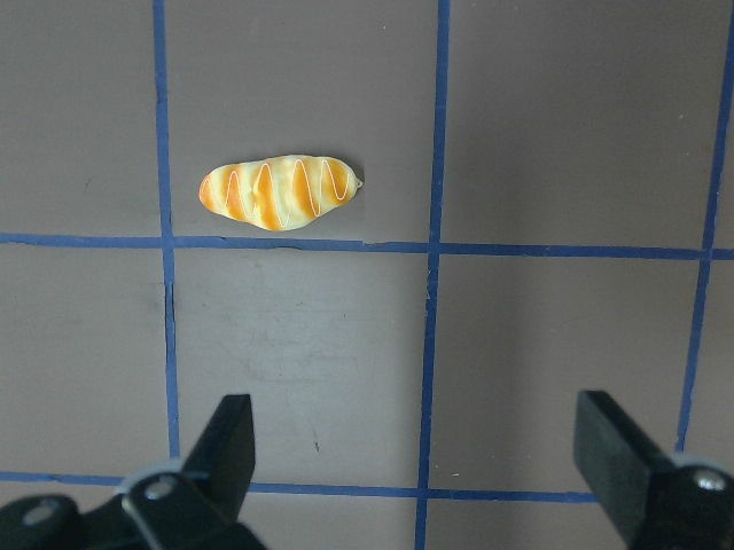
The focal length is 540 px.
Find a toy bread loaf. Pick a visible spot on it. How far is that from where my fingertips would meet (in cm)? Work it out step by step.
Where the fingertips would meet: pixel (415, 403), depth ≈ 15.9 cm
Toy bread loaf: pixel (279, 194), depth ≈ 43.8 cm
Forward = object depth - fingertip depth = 43.8 - 15.9 = 27.9 cm
Right of the fingertips ≈ -9.1 cm
Down from the fingertips ≈ -10.3 cm
Distance = √(forward² + right² + down²) = √(27.9² + (-9.1)² + (-10.3)²) = 31.1 cm
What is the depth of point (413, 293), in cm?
48.8
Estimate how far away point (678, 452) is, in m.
0.508
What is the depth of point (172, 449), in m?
0.521
